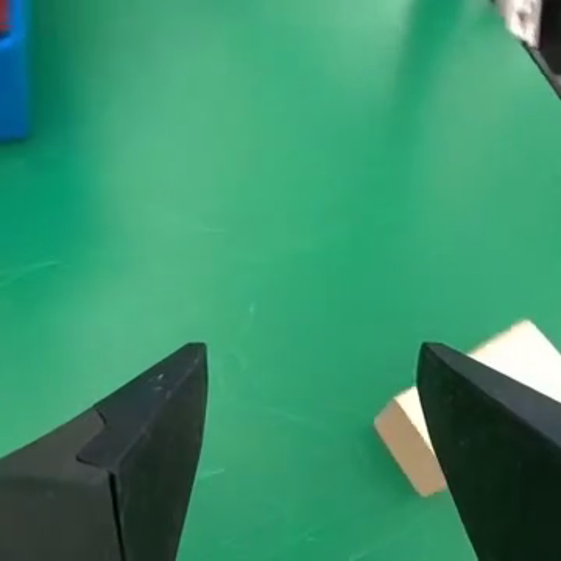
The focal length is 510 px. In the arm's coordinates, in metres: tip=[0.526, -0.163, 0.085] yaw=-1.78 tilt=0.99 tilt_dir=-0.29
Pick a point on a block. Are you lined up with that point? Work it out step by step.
Block: at (519, 352)
Where the gripper would land if it went straight down: (270, 474)
Gap right in the picture ≈ 0.080 m
Gap up in the picture ≈ 0.033 m
Picture right, in the arm's axes = (cos(yaw), sin(yaw)) = (cos(-1.78), sin(-1.78)) = (-0.208, -0.978)
Picture up, in the arm's axes = (-sin(yaw), cos(yaw)) = (0.978, -0.208)
Move = gap right · picture right + gap up · picture up = 0.080 · (-0.208, -0.978) + 0.033 · (0.978, -0.208) = (0.016, -0.085) m
Target = tip + move = (0.526, -0.163) + (0.016, -0.085) = (0.542, -0.248) m
Length of the move = √(0.016² + (-0.085)²) = 0.086 m
Lined up (within 0.02 m)? 0.086 ≥ 0.02, so no
